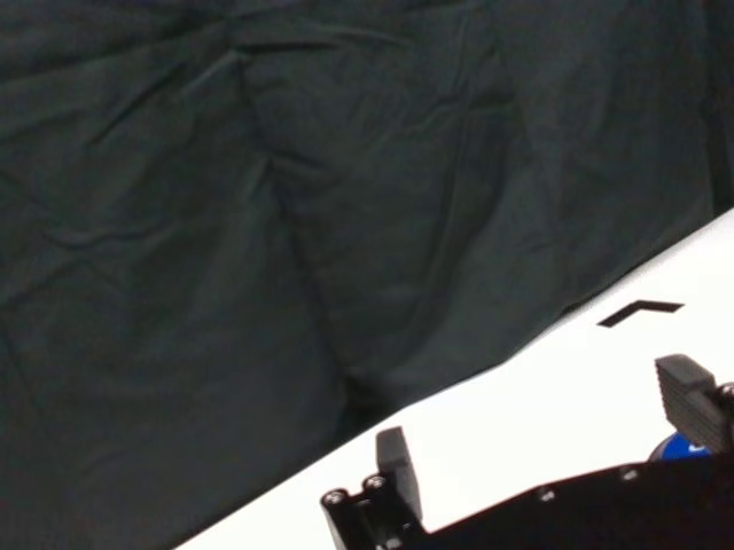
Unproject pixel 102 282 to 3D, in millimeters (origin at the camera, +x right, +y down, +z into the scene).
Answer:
(-138, -3, 351)

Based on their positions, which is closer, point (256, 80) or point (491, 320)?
point (256, 80)

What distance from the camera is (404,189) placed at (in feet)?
1.455

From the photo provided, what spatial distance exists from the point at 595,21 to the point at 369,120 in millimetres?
196

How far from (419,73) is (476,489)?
0.252 metres

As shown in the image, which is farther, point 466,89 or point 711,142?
point 711,142

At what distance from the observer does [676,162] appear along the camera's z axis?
56.0 cm

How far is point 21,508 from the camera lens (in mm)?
345

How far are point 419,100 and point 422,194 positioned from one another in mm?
59

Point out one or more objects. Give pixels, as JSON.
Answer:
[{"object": "button", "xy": [686, 448]}]

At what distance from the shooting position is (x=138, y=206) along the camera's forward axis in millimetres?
359

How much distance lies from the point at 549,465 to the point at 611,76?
0.301m

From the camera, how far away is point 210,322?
0.393 m

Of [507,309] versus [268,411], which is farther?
[507,309]

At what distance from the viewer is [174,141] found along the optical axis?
0.370 metres

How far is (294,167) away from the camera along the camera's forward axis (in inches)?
16.49

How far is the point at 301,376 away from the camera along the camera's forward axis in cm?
43.9

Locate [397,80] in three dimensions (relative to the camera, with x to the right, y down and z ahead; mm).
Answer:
(14, -128, 428)
